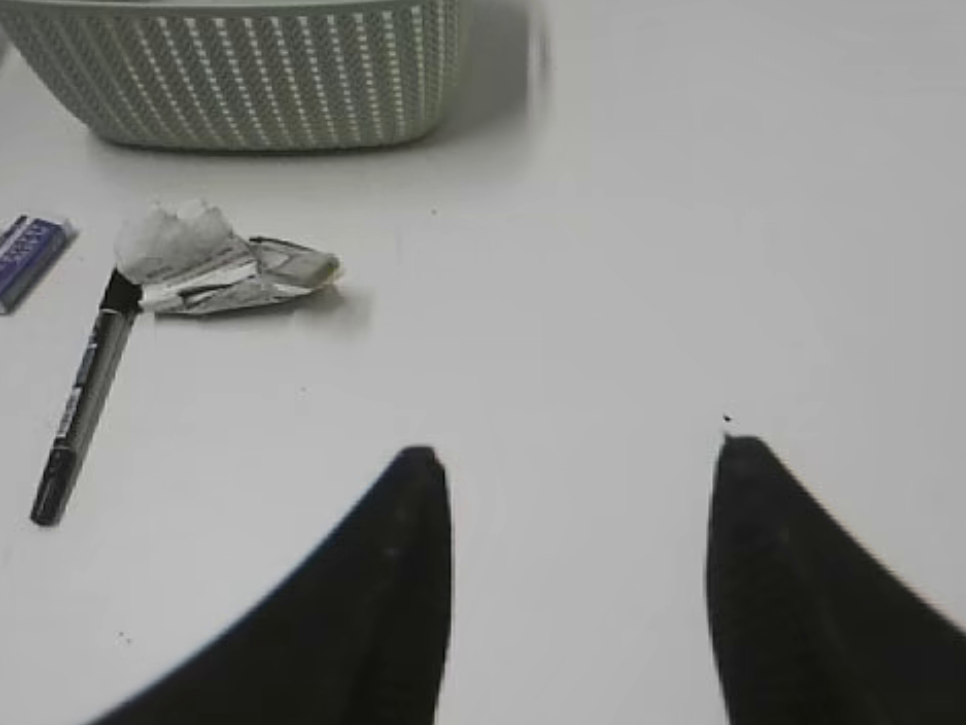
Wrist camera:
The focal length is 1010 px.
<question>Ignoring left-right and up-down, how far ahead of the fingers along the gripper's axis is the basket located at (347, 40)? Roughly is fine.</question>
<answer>about 0.32 metres</answer>
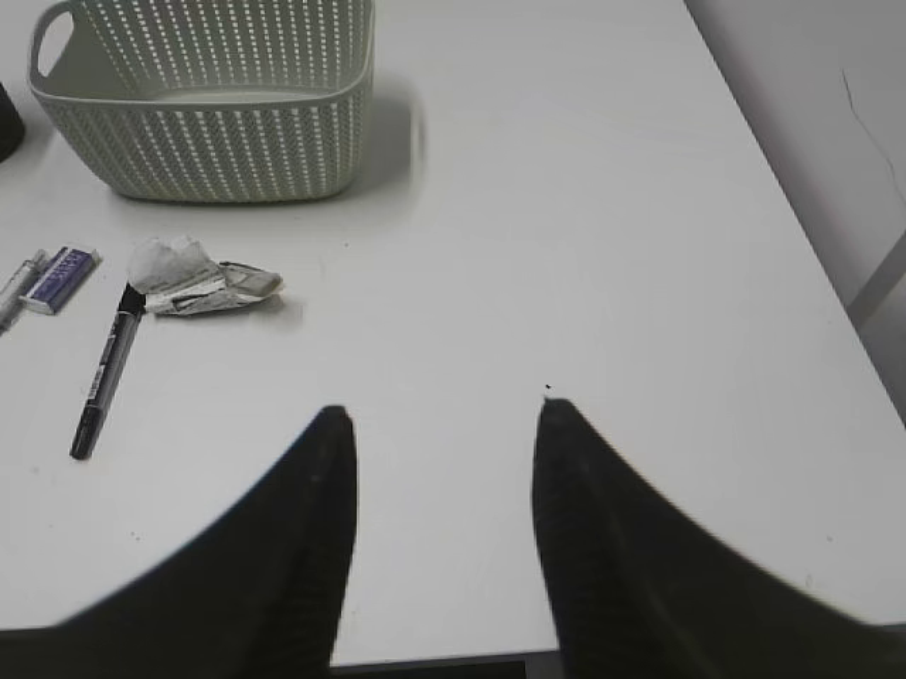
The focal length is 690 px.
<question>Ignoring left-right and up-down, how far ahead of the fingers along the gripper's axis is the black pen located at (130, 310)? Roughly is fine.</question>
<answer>about 0.27 metres</answer>
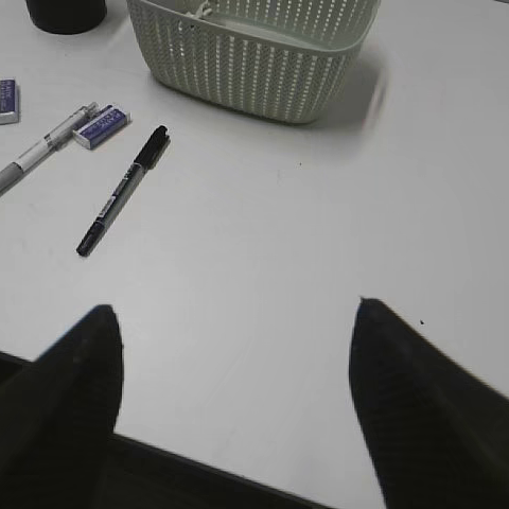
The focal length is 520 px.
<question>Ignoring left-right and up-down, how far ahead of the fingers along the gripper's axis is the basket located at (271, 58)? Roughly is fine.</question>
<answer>about 0.32 metres</answer>
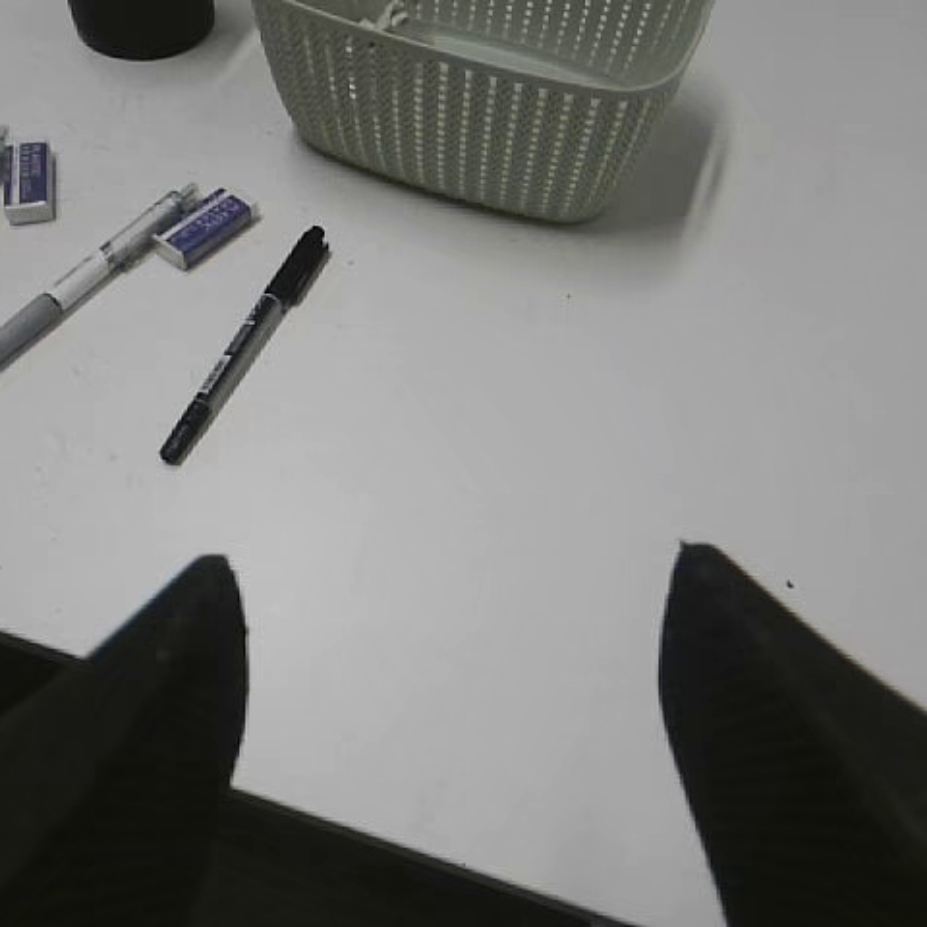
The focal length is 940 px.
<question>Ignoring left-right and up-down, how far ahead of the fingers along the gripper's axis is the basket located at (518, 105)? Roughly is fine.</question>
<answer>about 0.32 metres</answer>
